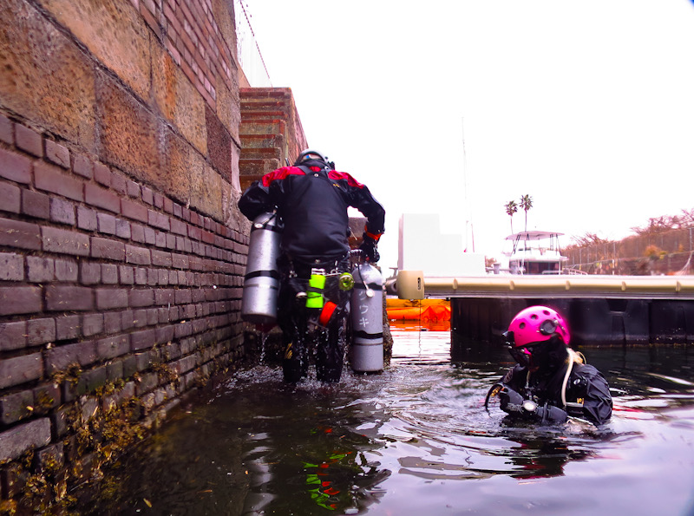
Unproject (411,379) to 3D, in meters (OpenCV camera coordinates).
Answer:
(0.63, 1.19, 4.82)

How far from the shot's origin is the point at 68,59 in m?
2.12

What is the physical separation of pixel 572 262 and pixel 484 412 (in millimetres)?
32081

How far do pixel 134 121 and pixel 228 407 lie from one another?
6.17 ft

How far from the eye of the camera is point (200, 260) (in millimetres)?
3848

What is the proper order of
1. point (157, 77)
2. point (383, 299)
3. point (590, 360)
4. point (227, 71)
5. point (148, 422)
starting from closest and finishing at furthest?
point (148, 422) < point (157, 77) < point (227, 71) < point (383, 299) < point (590, 360)

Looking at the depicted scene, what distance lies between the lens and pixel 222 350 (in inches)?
171

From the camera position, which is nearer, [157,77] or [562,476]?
[562,476]

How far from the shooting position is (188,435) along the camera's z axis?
8.54 ft

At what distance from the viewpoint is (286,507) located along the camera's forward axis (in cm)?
177

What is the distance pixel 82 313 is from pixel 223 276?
7.98 feet

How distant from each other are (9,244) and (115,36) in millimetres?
1462

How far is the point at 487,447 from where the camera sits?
260 centimetres

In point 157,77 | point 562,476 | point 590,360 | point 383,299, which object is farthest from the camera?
point 590,360

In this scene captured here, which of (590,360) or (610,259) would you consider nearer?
(590,360)

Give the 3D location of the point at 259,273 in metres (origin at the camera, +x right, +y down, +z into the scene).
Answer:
(-0.69, 0.12, 3.90)

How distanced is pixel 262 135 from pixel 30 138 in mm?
4675

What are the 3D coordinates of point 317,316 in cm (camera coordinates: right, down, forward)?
(-23, 46, 391)

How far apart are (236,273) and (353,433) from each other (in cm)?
271

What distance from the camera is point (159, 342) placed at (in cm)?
294

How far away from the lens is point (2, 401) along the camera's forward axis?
154 cm

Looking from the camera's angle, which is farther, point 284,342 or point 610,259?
point 610,259

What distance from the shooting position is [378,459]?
2328mm
